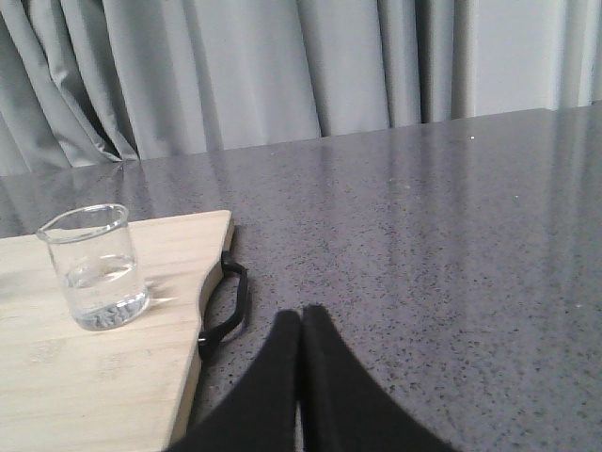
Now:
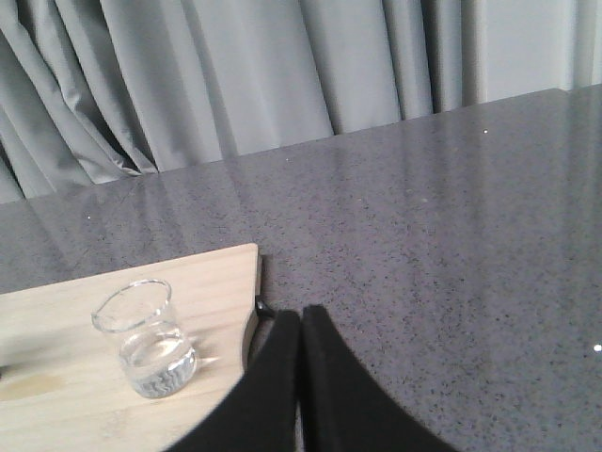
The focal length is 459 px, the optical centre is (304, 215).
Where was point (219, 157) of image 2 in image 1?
[204, 150]
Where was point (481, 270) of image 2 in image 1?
[460, 241]
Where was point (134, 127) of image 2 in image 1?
[120, 111]
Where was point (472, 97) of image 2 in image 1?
[460, 112]
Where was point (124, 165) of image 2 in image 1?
[105, 149]
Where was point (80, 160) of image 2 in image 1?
[60, 141]
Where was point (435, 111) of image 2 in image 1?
[423, 122]
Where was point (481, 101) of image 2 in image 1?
[468, 115]
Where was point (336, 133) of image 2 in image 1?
[323, 135]
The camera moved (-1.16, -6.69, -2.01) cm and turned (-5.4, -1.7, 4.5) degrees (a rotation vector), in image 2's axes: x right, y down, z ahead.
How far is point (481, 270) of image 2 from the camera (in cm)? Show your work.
In image 1: (460, 241)
Lens distortion: small
With the camera's turn undone = (460, 241) rotated by (5.4, 1.7, -4.5) degrees = (475, 185)
Disparity in y = 185 - 270 = -85 px
Pixels from centre = 185 - 215 = -30 px
Depth = (focal length * move down - pixels from centre * move ahead) / disparity = (459 * (-6.69) - (-30) * (-2.01)) / (-85) = (-3070.71 - 60.3) / (-85) = -3131.01 / (-85) = 36.8 cm
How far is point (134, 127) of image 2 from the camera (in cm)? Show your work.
In image 1: (120, 111)
Lens distortion: small
With the camera's turn undone = (120, 111) rotated by (5.4, 1.7, -4.5) degrees = (122, 81)
Disparity in y = 81 - 127 = -46 px
Pixels from centre = 81 - 215 = -134 px
Depth = (focal length * move down - pixels from centre * move ahead) / disparity = (459 * (-6.69) - (-134) * (-2.01)) / (-46) = (-3070.71 - 269.34) / (-46) = -3340.05 / (-46) = 72.6 cm
